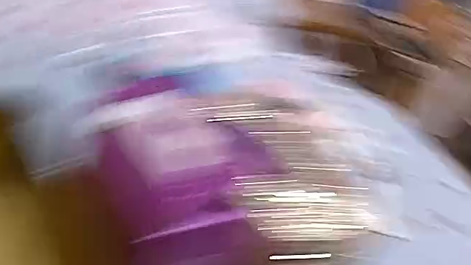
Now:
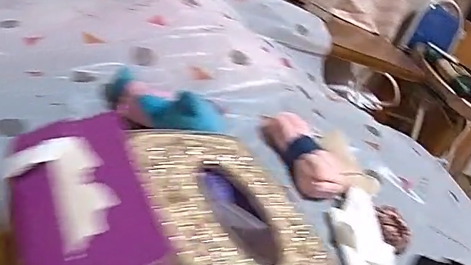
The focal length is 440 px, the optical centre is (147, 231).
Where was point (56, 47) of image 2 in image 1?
[57, 31]
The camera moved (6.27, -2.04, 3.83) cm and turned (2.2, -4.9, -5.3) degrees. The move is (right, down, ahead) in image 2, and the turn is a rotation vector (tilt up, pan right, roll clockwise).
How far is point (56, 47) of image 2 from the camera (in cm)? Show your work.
Match in image 1: (57, 31)
Lens distortion: too large to triangulate
Depth by eye ≈ 54.9 cm
